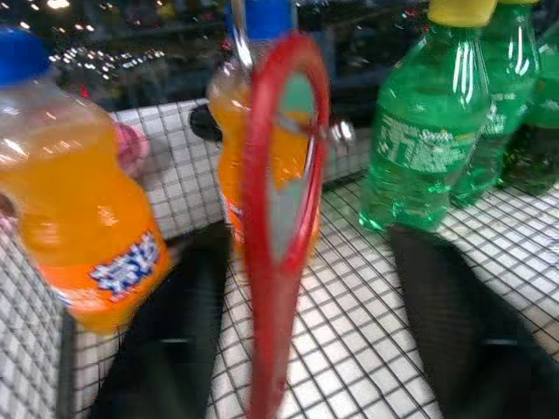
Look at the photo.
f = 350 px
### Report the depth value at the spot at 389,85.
Close to 21.7 centimetres.

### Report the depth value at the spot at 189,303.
Close to 6.8 centimetres.

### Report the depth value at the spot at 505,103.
Close to 23.4 centimetres.

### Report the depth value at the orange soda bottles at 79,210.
Close to 15.9 centimetres.

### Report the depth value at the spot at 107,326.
Close to 20.1 centimetres.

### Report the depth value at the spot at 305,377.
Close to 18.7 centimetres.

